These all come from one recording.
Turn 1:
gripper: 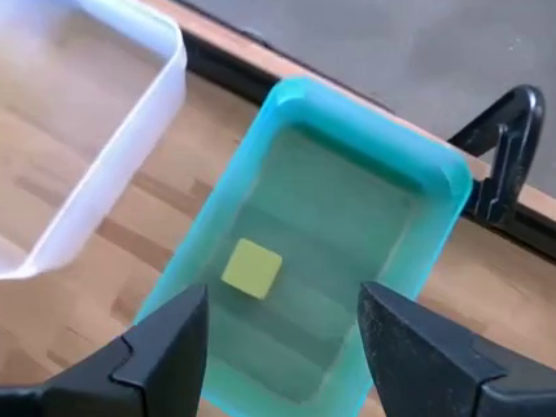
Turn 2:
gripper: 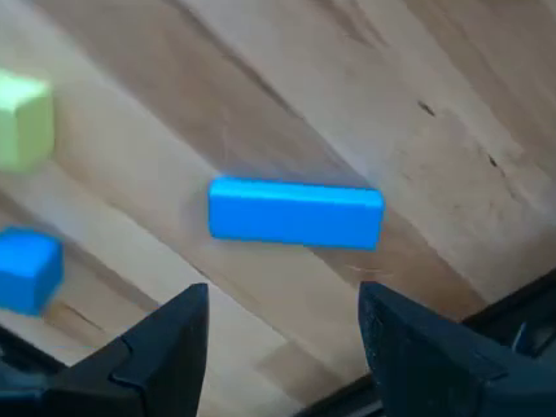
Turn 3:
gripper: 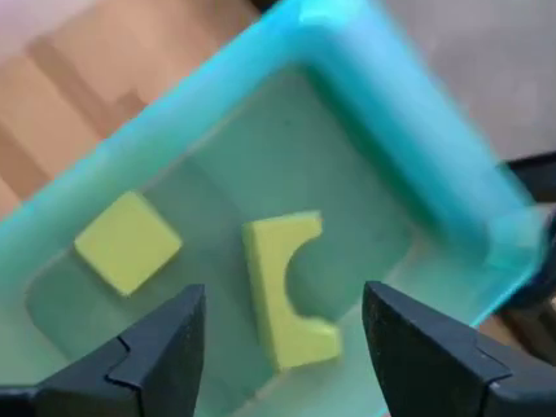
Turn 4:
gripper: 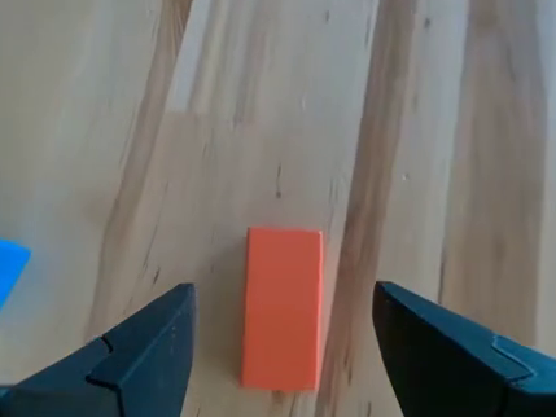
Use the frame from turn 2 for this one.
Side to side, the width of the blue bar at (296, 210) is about 1.1 inches.
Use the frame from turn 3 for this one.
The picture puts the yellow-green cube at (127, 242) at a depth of 6.4 inches.
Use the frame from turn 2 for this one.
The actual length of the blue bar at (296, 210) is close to 3.0 inches.
